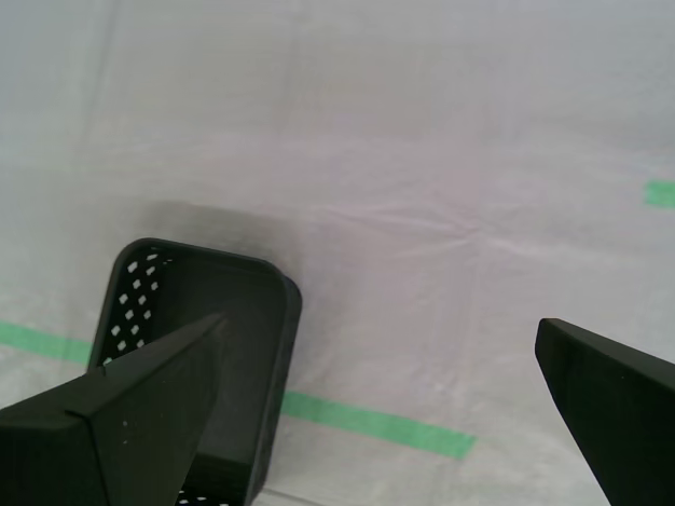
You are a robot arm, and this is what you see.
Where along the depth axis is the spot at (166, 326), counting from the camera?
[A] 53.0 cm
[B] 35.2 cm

[B] 35.2 cm

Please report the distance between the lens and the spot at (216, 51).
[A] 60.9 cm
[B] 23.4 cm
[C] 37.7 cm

[C] 37.7 cm

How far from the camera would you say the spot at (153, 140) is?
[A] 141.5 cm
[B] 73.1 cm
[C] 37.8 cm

[C] 37.8 cm

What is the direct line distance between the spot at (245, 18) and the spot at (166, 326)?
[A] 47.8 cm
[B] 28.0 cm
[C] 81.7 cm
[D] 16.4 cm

[B] 28.0 cm

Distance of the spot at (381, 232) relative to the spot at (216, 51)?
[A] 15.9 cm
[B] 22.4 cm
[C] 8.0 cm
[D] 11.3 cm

[B] 22.4 cm

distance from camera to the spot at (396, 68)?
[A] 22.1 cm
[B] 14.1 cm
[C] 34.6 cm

[C] 34.6 cm

